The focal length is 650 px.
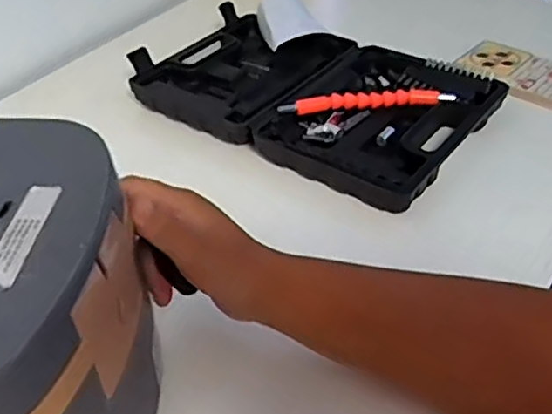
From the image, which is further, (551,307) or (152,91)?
(152,91)

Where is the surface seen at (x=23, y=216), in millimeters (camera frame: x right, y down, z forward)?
(-112, 4, 284)

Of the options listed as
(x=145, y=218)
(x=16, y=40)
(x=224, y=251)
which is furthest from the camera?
(x=16, y=40)

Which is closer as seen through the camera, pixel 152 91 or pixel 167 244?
pixel 167 244

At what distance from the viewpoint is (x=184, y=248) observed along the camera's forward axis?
364 millimetres

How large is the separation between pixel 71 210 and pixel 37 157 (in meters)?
0.047

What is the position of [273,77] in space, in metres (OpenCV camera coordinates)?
(-0.003, -0.147, 0.719)

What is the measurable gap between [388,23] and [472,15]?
0.175 m

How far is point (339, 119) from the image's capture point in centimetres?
65.8

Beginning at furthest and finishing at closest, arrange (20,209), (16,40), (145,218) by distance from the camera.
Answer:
(16,40)
(145,218)
(20,209)

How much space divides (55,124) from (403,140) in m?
0.337

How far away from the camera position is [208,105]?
657mm

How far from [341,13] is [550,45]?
377 millimetres

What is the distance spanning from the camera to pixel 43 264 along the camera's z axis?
0.262 m

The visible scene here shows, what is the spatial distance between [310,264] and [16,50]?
0.936m

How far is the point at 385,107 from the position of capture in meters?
0.637

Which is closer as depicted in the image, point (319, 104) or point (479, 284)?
point (479, 284)

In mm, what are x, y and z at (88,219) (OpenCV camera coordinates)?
(-82, 5, 280)

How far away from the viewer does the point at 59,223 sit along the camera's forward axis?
28.0 cm

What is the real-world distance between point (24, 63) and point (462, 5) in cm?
76.9

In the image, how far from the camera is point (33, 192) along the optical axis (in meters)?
0.296

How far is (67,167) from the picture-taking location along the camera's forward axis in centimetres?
30.6

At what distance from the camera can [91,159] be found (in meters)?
0.312
